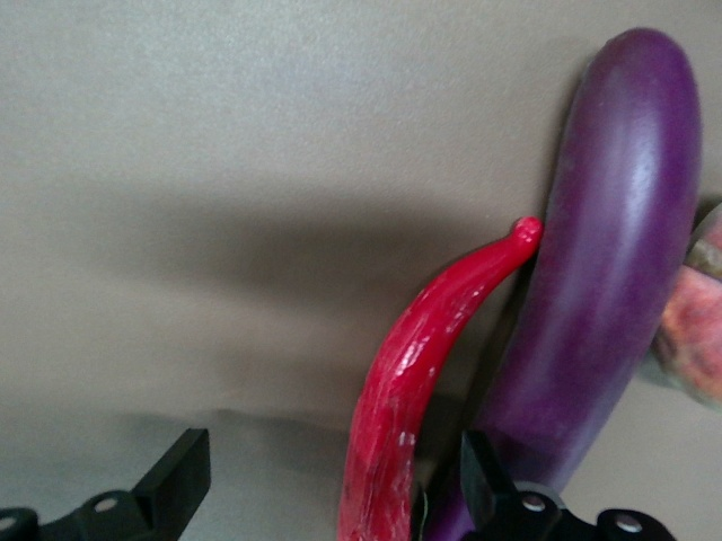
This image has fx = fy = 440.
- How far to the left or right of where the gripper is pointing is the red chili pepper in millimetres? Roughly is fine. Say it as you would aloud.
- Fourteen millimetres to the right.
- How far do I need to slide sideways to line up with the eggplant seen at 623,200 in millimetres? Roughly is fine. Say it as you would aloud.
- Eighty-three millimetres to the right.
